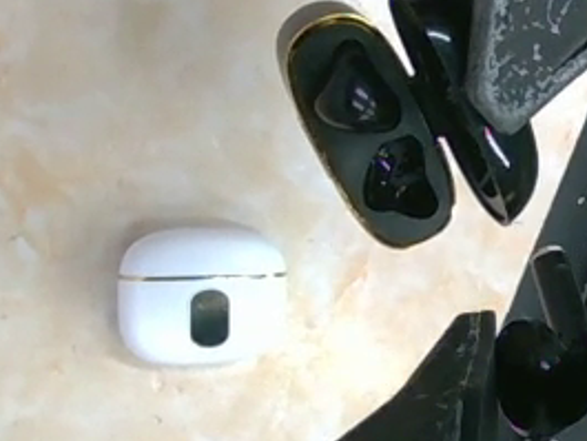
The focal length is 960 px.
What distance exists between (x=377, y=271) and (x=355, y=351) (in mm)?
31

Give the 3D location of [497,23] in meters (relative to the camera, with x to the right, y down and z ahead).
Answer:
(0.036, -0.035, 0.169)

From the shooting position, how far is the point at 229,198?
13.83 inches

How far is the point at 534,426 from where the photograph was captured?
131 mm

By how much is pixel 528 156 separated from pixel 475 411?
8.5 centimetres

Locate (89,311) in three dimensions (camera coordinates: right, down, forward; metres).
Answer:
(-0.064, 0.030, 0.344)

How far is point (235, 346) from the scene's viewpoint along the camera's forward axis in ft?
1.086

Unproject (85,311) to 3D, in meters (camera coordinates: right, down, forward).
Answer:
(-0.066, 0.030, 0.344)

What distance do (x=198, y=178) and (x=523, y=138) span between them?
0.585ft

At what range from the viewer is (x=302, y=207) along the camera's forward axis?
1.171 feet

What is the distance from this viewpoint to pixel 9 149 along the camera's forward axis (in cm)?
33.7

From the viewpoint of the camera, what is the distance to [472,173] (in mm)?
196

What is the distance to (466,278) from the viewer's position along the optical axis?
1.219 ft

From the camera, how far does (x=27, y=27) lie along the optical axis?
13.23 inches

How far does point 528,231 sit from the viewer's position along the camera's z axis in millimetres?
376
